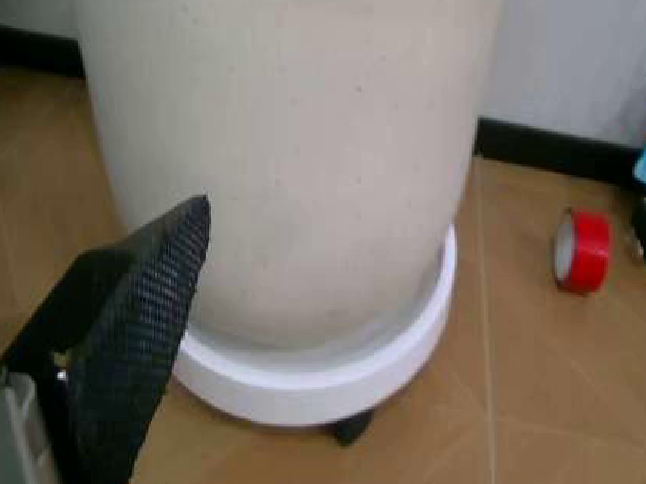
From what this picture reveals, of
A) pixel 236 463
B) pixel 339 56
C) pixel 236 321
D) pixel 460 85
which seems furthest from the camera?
pixel 236 463

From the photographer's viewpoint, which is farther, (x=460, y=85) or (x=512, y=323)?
(x=512, y=323)

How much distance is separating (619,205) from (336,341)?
638mm

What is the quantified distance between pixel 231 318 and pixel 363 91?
0.694ft

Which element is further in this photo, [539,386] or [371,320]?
[539,386]

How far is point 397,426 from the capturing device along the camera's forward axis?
1.923 feet

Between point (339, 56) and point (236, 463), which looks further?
point (236, 463)

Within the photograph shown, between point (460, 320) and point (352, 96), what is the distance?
415mm

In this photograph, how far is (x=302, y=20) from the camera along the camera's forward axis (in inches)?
12.07

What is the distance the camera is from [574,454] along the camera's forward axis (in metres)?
0.57

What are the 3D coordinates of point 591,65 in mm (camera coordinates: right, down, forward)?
(461, -227, 795)

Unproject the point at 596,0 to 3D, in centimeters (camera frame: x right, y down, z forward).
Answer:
(44.4, -29.4, 74.7)

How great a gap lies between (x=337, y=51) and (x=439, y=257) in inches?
12.62

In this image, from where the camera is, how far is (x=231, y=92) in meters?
0.34

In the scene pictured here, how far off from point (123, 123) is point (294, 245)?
0.498ft

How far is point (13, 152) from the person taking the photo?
877 mm

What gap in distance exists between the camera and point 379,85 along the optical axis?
33.7 cm

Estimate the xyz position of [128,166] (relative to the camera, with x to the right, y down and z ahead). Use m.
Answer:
(-0.159, -0.047, 0.421)

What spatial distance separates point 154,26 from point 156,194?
0.11 meters

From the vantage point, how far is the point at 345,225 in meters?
0.40

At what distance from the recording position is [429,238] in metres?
0.46

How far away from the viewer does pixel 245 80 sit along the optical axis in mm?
329

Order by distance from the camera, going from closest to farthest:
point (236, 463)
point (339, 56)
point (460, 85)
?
point (339, 56)
point (460, 85)
point (236, 463)
